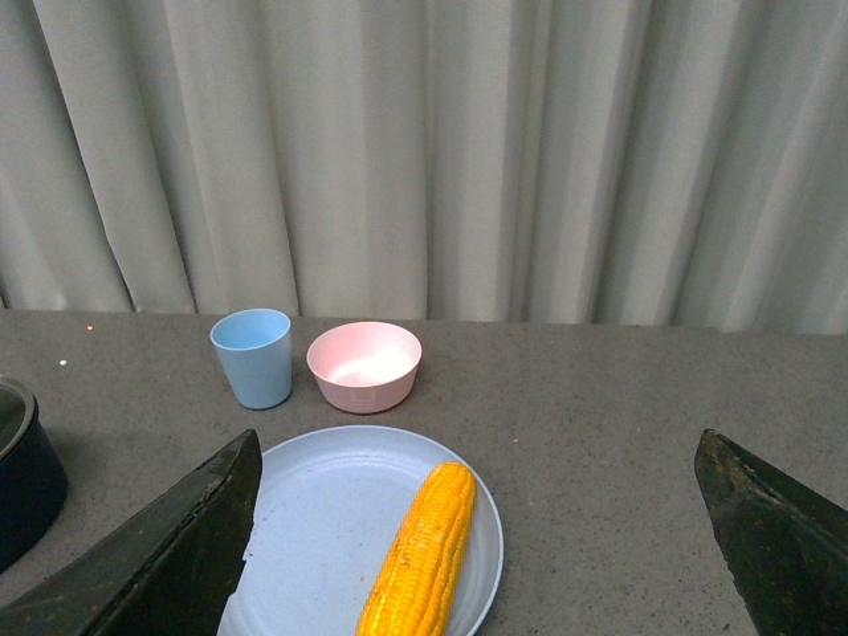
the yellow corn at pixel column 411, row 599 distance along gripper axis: 115mm
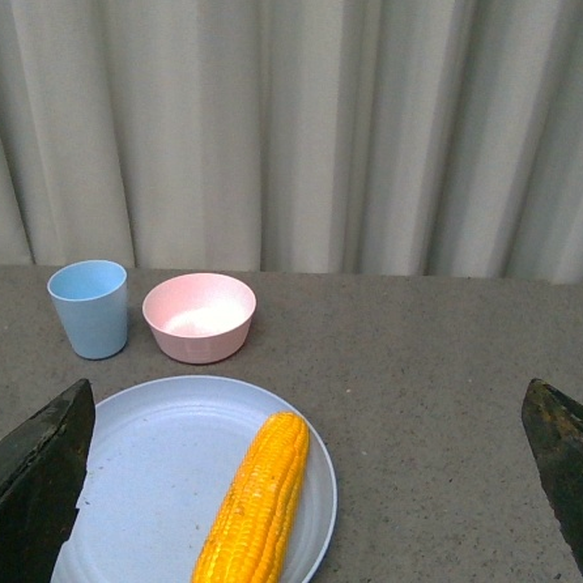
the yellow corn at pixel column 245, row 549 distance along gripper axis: 113mm
